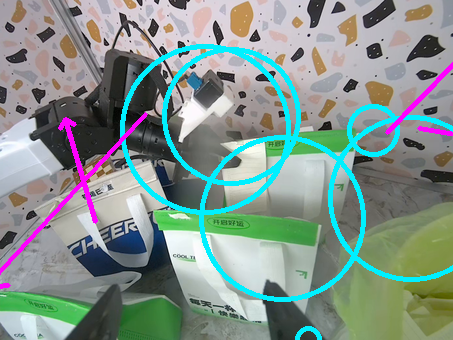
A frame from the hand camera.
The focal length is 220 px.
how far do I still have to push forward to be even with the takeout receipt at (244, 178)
270 mm
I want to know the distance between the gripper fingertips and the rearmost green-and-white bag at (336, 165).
344 mm
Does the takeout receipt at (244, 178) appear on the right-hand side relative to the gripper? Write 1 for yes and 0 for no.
1
